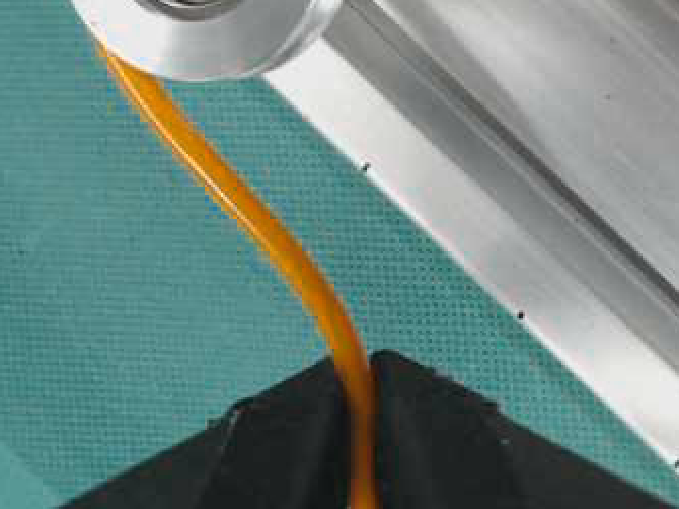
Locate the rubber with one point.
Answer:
(268, 217)

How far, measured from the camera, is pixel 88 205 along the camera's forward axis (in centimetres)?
22.9

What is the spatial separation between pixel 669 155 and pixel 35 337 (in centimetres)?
11.9

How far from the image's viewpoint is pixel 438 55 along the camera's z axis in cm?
18.2

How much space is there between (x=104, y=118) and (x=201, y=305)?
3.6 centimetres

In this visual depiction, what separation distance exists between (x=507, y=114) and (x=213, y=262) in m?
0.068

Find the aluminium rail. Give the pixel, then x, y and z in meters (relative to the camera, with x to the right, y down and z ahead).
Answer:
(631,175), at (0.040, -0.011, 0.181)

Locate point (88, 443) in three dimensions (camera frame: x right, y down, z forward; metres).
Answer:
(-0.046, 0.035, 0.241)

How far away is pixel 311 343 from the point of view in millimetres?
229

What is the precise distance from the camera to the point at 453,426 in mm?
120

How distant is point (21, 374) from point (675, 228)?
122 millimetres

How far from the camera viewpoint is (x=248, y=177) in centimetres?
22.6

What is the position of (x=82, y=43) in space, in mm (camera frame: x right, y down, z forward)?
(-43, -35, 223)

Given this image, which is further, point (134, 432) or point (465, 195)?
point (134, 432)

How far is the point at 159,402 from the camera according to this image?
23.7 centimetres

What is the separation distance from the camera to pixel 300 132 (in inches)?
8.74

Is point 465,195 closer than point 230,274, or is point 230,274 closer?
point 465,195

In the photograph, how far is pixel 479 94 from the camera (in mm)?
182

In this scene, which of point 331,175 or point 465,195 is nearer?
point 465,195
